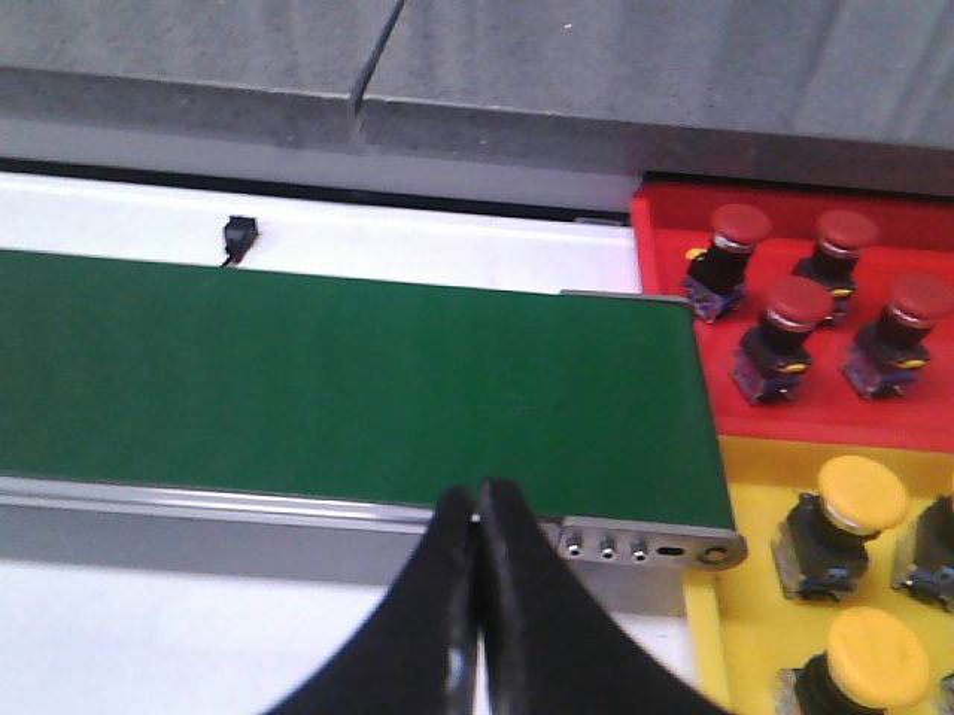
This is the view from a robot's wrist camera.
Query: Let me know whether the red button located at (743, 224) exceeds 2 cm in width.
Result: Yes.
Query: Taking depth into account, what's the distance between the red tray located at (671, 209) and the green conveyor belt located at (151, 373)?
Result: About 39.9 cm.
Query: The red button located at (743, 224) — depth?
Result: About 46.7 cm.
